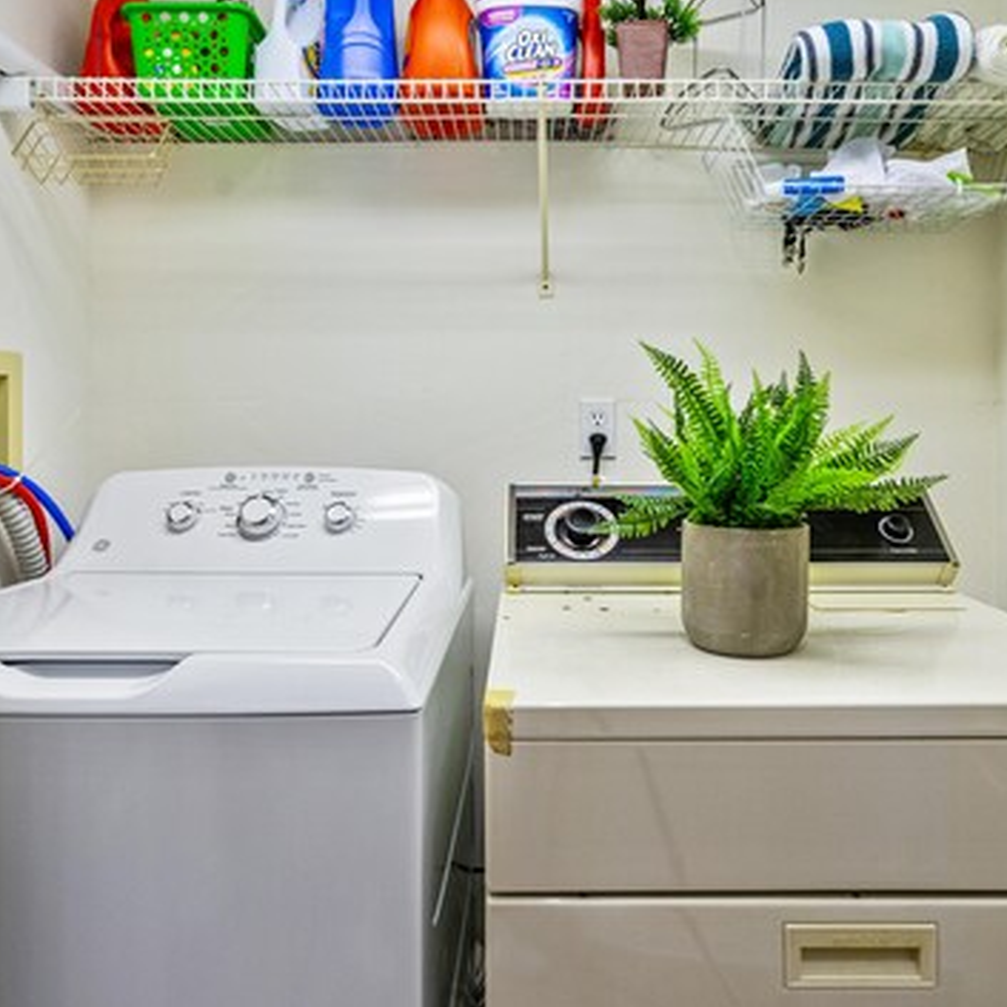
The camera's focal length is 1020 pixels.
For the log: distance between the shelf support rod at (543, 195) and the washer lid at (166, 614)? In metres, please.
0.77 metres
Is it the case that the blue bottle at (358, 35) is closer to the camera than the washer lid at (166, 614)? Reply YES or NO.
NO
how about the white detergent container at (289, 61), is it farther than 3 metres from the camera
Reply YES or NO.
NO
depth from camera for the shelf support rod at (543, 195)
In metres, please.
1.48 metres
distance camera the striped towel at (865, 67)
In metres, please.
1.33 metres
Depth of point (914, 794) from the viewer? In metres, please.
0.95 metres
